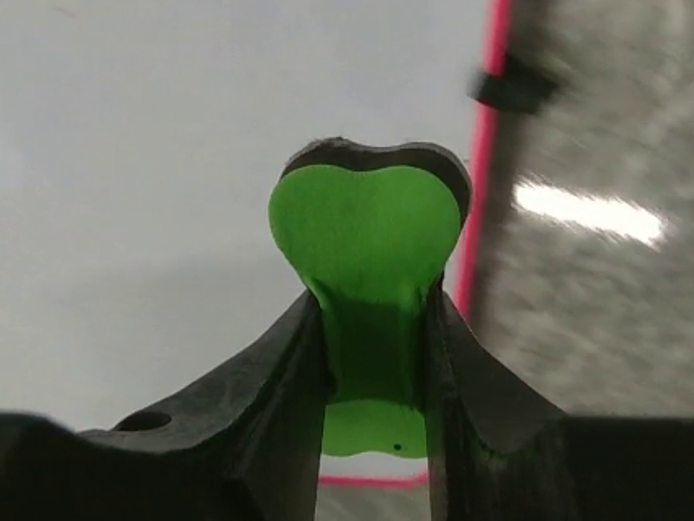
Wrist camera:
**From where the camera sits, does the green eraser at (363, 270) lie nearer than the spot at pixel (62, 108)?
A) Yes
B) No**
A

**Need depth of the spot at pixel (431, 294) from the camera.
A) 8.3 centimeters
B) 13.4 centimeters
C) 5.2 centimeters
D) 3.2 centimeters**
B

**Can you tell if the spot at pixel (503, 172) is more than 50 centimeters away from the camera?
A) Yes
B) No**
B

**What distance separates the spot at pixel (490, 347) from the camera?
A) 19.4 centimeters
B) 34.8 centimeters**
B

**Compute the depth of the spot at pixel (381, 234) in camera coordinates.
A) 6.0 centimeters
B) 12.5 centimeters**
B

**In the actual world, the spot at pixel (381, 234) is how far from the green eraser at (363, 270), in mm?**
8 millimeters

